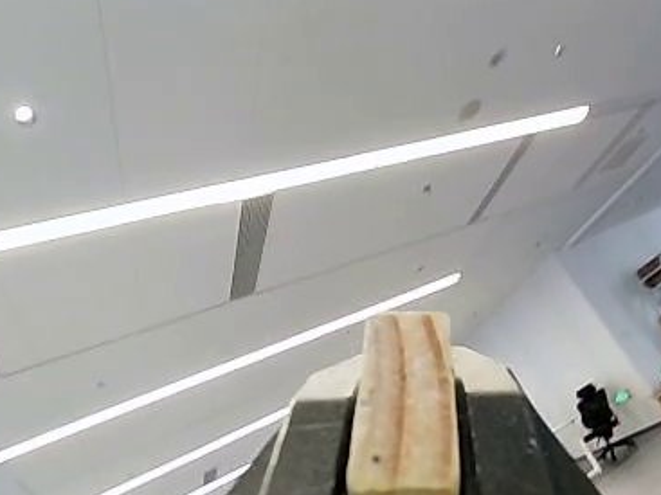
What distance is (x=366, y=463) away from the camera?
6.4cm

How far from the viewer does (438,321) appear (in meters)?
0.089

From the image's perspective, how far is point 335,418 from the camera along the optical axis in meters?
0.072

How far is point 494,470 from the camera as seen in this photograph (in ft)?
0.193

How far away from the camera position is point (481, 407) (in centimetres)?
6.9

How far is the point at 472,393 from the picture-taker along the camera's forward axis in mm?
73

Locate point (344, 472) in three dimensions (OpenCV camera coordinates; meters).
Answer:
(0.002, 0.028, 0.064)

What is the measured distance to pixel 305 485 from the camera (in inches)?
2.41

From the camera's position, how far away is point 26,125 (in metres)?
2.077

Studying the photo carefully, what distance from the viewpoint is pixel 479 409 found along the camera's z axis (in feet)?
0.226
